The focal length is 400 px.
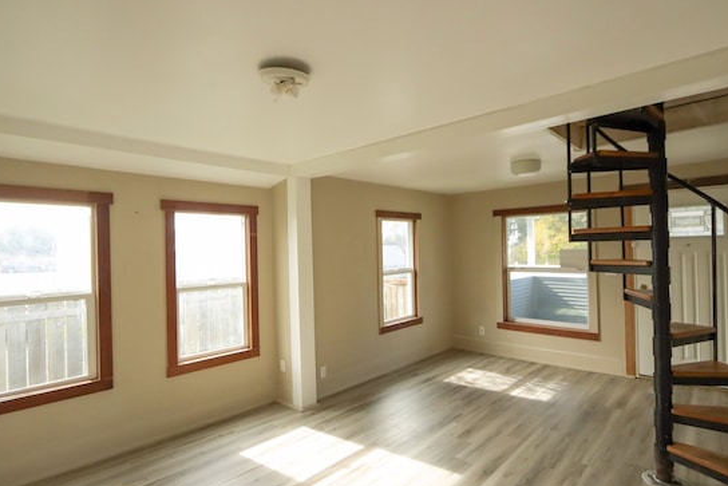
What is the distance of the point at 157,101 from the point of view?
2.17 m

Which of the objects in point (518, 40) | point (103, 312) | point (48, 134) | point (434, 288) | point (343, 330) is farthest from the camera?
point (434, 288)

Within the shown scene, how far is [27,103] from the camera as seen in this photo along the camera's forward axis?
6.99ft

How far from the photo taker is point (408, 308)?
5486mm

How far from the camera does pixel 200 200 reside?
11.9ft

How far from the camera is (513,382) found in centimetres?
457

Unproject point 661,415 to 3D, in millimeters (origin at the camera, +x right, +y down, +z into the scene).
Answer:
(1885, 1096, 2563)

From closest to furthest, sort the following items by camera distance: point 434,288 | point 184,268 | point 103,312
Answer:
point 103,312 → point 184,268 → point 434,288

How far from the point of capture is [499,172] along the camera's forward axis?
177 inches

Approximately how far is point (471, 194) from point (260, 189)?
10.6 ft

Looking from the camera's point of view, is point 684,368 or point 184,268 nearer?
point 684,368

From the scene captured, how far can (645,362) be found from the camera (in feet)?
14.7

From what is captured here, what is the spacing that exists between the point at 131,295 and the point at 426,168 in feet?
9.54

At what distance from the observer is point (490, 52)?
5.77 feet

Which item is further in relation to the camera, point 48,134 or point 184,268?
point 184,268

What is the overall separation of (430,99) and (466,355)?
4.32 meters

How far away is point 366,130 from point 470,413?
8.84 ft

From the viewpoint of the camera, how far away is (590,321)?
491cm

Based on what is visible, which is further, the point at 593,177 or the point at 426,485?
the point at 593,177

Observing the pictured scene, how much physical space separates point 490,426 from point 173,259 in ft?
10.1

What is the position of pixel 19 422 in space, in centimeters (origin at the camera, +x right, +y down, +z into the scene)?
(-232, 121, 265)

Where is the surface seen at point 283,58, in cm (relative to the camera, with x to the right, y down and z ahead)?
(-35, -79, 175)

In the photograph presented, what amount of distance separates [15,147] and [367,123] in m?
2.25
